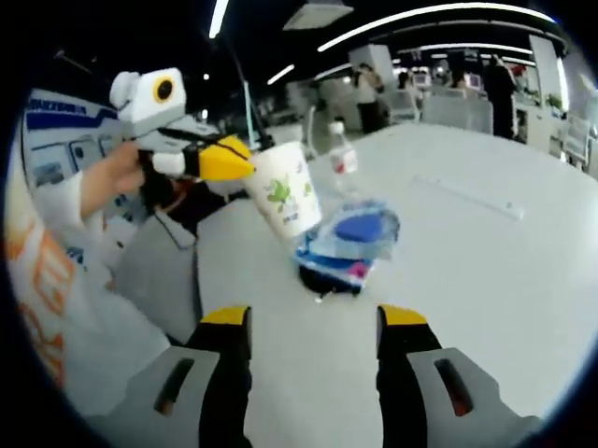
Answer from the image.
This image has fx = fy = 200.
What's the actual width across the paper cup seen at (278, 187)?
approx. 5.6 centimeters

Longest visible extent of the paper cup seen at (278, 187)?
approx. 8.2 centimeters

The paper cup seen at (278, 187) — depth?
approx. 16.9 centimeters

